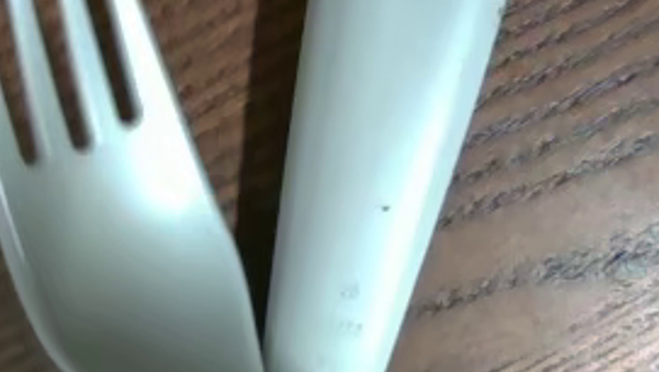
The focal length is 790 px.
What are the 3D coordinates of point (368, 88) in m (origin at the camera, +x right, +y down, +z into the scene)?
(0.004, -0.011, 0.087)

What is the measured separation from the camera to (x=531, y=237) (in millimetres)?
101

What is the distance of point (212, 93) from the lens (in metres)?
0.092

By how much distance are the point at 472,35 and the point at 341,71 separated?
0.015 meters

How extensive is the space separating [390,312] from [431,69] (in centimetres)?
2.9

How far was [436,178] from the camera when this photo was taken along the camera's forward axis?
3.61 inches

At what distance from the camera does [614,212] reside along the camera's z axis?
0.336ft

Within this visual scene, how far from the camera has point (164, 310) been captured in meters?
0.092

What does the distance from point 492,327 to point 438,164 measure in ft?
0.081

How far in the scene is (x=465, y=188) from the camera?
99 mm

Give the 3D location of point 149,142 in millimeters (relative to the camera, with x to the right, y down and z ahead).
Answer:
(-21, -5, 90)

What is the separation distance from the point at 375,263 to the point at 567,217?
2.7cm

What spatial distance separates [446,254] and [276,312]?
2.3 centimetres

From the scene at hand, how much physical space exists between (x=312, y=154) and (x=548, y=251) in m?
0.034

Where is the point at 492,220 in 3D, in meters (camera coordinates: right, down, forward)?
(0.020, 0.004, 0.100)

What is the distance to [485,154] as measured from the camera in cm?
9.9

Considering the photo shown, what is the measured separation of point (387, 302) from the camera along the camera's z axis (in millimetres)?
94

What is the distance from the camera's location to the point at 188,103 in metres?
0.092
